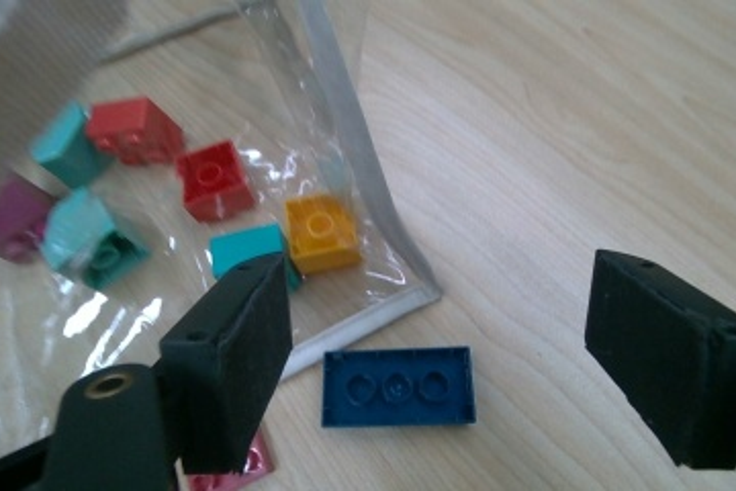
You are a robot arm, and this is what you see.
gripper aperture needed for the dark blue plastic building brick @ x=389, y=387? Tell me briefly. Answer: Measured across, the dark blue plastic building brick @ x=389, y=387 comes to 0.030 metres.
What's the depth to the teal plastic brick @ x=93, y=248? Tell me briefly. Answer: The estimated depth of the teal plastic brick @ x=93, y=248 from the camera is 0.202 metres.
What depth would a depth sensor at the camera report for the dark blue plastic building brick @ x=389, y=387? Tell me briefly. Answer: The distance from the camera to the dark blue plastic building brick @ x=389, y=387 is 0.191 metres.
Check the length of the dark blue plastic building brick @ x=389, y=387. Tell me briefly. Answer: The maximum extent of the dark blue plastic building brick @ x=389, y=387 is roughly 0.063 metres.
